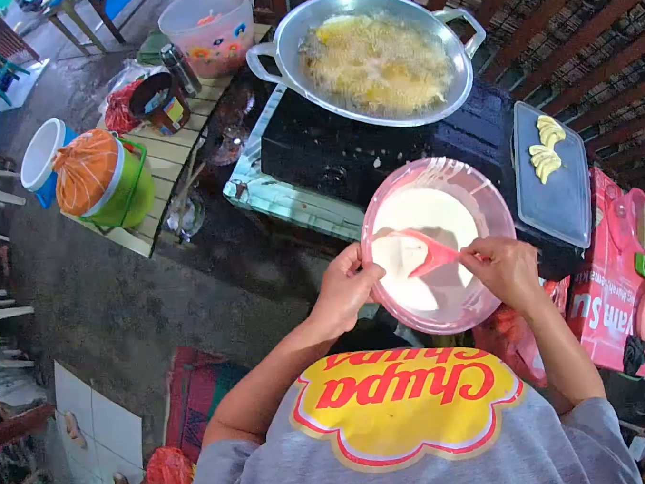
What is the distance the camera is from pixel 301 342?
1.030 feet

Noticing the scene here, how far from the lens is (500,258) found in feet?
0.953

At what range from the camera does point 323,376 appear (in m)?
0.254

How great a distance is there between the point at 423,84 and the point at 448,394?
1.463 feet

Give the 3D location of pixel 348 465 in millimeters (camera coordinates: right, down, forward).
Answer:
(14, 153, 158)

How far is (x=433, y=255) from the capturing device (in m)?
0.391

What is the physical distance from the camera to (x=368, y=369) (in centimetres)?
25.1

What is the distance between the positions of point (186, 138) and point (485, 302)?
2.931ft

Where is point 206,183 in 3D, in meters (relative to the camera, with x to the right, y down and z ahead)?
(-0.526, -0.268, 1.231)

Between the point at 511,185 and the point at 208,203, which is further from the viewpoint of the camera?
the point at 208,203

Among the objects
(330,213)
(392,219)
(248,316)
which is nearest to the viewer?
(392,219)

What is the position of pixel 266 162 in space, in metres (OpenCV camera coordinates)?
(-0.103, -0.144, 0.514)

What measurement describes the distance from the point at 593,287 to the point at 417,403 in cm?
70.4

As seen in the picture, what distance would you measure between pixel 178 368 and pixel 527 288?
1414mm

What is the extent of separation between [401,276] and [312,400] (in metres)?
0.236

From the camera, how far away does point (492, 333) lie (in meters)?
0.653

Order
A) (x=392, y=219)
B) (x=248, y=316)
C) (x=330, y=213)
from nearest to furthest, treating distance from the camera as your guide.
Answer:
(x=392, y=219), (x=330, y=213), (x=248, y=316)

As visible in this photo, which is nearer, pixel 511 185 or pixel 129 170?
pixel 511 185

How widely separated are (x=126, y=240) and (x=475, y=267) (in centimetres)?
92.9

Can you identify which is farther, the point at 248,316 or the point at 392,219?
the point at 248,316

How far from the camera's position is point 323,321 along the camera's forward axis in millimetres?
320

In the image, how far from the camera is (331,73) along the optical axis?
1.365 feet

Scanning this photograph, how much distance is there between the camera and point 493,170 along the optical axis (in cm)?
46.5
